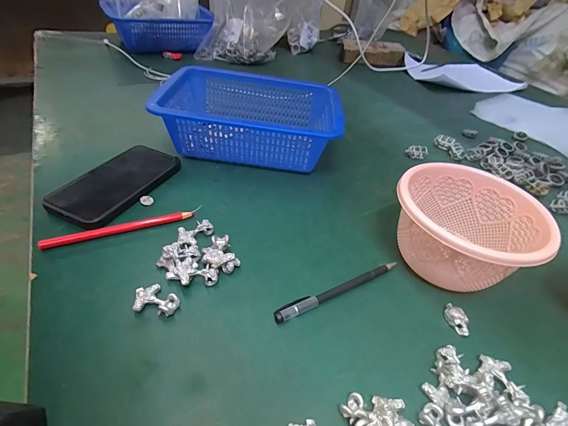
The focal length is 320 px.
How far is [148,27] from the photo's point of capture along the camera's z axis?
665mm

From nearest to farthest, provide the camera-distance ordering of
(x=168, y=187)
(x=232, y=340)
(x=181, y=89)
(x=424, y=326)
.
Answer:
1. (x=232, y=340)
2. (x=424, y=326)
3. (x=168, y=187)
4. (x=181, y=89)

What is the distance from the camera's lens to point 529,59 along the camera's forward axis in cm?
143.2

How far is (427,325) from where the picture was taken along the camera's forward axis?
12.27 inches

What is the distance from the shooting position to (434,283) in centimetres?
33.8

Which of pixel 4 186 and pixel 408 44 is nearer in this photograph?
pixel 408 44

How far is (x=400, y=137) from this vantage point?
0.601 m

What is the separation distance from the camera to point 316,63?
40.16 inches

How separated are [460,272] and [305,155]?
244 mm

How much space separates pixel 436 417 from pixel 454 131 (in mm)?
561

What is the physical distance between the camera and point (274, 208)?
419 millimetres

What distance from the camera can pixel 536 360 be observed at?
0.970 ft

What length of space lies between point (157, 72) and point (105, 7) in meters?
0.216

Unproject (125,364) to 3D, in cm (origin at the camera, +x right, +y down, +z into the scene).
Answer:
(-12.5, 11.9, 25.4)

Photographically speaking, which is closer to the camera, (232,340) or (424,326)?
(232,340)

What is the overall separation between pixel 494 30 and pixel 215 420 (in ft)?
5.897

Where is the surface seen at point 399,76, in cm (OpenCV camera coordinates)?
(31.7, -37.6, 88.9)

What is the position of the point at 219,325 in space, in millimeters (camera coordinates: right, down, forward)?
(-58, 101, 288)

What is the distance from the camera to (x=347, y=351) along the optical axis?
11.22 inches

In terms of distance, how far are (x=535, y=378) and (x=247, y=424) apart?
0.250 meters

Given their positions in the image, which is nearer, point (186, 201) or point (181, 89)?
point (186, 201)

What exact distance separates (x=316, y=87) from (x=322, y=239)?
0.282m

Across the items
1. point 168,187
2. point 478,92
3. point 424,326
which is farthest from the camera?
point 478,92
